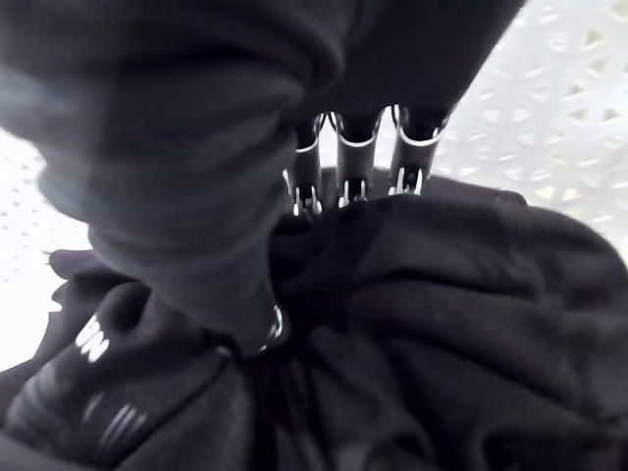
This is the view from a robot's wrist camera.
Operator: Estimate the camera's range to pixel 358,86. Measure in cm.
Robot: 7.5
Operator: Estimate the camera's range to pixel 394,87. Measure in cm.
Robot: 7.7
Operator: Estimate the camera's range to pixel 447,48. Measure in cm.
Robot: 6.7
Operator: Estimate the camera's range to pixel 24,414. Measure in cm.
Robot: 10.4
